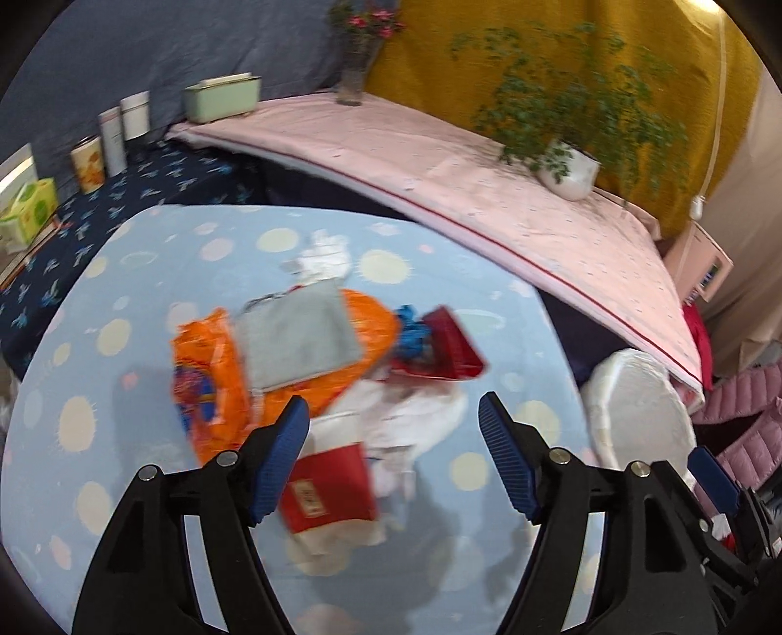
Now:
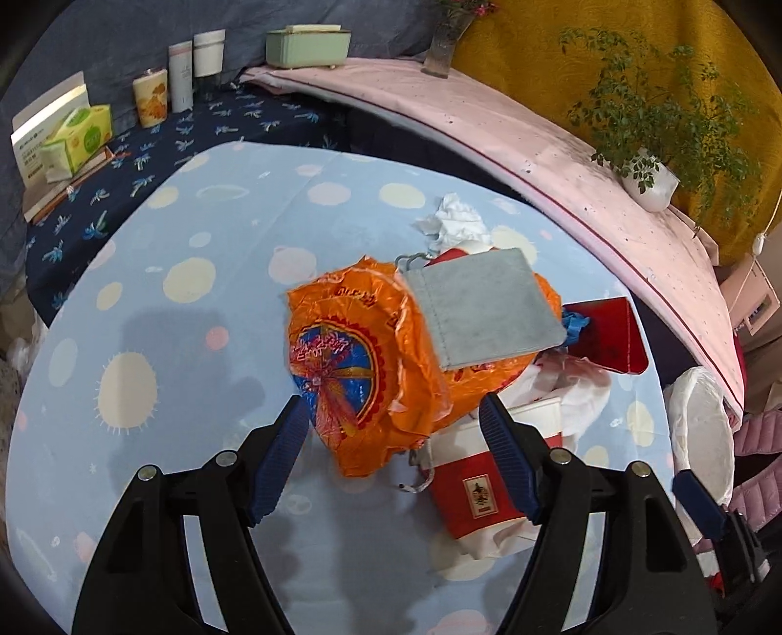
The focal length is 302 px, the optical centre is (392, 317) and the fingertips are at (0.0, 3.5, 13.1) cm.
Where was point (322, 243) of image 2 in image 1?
[204, 295]
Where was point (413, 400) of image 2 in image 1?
[231, 416]
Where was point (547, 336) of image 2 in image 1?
[346, 354]
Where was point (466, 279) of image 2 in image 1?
[283, 315]
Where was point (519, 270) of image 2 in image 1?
[332, 299]
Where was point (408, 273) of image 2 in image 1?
[243, 316]
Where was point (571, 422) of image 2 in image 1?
[406, 432]
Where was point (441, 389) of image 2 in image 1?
[249, 406]
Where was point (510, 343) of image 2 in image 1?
[313, 364]
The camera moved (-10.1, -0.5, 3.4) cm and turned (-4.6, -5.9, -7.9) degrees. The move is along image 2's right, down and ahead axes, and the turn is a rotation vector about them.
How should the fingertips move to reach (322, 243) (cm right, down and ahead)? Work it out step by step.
In image 1: (204, 295)
Lens distortion: too large to triangulate
Depth by eye ≈ 25.4 cm
Right of the camera ≈ -6.1 cm
Down from the camera ≈ -6.5 cm
Offset = (right, down, depth) - fingertips = (-6.1, -6.5, 25.4) - (0.0, 3.5, 13.1) = (-6.1, -10.0, 12.3) cm
Would closing now pinch that exact spot? no
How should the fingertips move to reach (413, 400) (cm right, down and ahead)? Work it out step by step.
In image 1: (231, 416)
Lens distortion: too large to triangulate
Depth by eye ≈ 13.7 cm
Right of the camera = (x - centre x) · depth / focal length = (413 - 392) · 13.7 / 302 = 1.0 cm
Down from the camera = (y - centre y) · depth / focal length = (400 - 317) · 13.7 / 302 = 3.8 cm
Offset = (right, down, depth) - fingertips = (1.0, 3.8, 13.7) - (0.0, 3.5, 13.1) = (1.0, 0.3, 0.6) cm
Would closing now pinch that exact spot? yes
